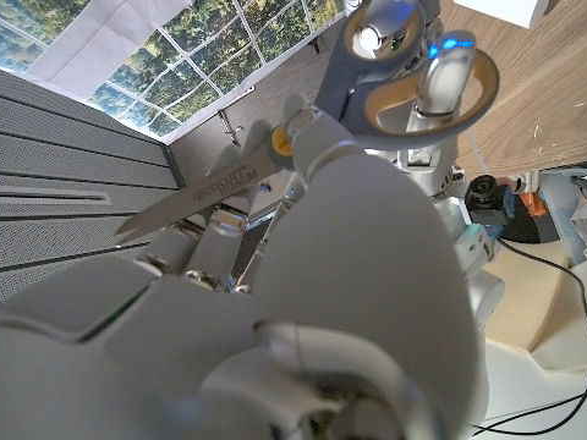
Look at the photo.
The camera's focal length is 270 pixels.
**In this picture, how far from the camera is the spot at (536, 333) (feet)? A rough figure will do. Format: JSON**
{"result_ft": 4}

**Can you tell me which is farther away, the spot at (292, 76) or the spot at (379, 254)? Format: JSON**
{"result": "spot at (292, 76)"}

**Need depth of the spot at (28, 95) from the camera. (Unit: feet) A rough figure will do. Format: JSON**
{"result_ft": 4}

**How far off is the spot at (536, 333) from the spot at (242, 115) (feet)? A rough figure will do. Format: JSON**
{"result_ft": 7}

